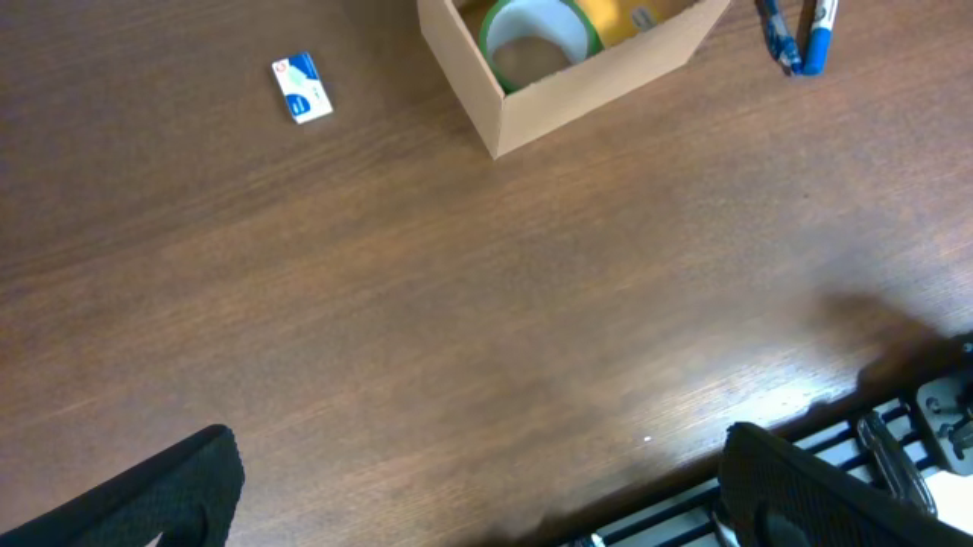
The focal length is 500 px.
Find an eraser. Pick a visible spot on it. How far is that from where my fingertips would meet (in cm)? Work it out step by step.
Where the fingertips would meet: at (482, 449), depth ≈ 9.5 cm
Eraser: at (309, 105), depth ≈ 39.7 cm
Ahead = object depth − fingertip depth = 39.7 − 9.5 = 30.2 cm
Right of the fingertips ≈ -14.3 cm
Down from the fingertips ≈ -17.0 cm
Straight-line distance = √(ahead² + right² + down²) = √(30.2² + (-14.3)² + (-17.0)²) = 37.5 cm
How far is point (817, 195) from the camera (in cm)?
41.4
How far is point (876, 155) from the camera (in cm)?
42.1
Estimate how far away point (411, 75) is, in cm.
41.9
